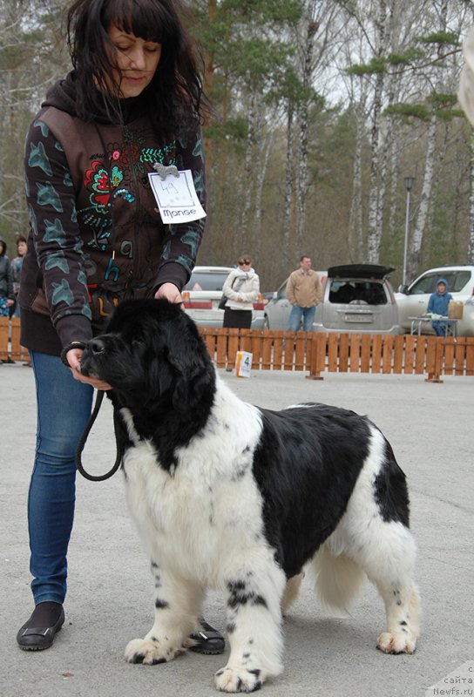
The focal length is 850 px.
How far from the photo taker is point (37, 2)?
25859 millimetres

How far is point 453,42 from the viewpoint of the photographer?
28844mm

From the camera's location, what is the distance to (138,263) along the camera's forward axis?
134 inches

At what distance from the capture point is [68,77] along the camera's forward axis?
11.1ft

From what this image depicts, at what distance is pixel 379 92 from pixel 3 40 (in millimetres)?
13063

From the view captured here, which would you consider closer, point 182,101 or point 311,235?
point 182,101

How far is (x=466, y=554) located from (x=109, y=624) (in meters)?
2.17

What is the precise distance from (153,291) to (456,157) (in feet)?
164

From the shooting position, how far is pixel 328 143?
1848 inches

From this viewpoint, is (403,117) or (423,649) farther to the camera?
(403,117)

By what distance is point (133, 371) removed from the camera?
2.85m

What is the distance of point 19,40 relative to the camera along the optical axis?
2680cm

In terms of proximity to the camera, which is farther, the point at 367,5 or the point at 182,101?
the point at 367,5

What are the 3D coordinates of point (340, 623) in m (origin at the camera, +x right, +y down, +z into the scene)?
(0.46, 1.23, 3.78)

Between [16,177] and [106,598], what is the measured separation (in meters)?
23.4

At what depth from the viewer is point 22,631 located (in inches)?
131

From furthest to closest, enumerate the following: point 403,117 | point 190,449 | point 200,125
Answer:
point 403,117 → point 200,125 → point 190,449

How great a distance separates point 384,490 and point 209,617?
3.22 ft

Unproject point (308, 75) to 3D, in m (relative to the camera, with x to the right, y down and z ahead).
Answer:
(2.87, -11.05, 34.22)

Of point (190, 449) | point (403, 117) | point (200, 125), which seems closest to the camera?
point (190, 449)

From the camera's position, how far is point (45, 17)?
86.7 feet

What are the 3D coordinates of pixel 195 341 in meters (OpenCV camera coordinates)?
(-0.15, -0.03, 2.98)

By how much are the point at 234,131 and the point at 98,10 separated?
1163 inches
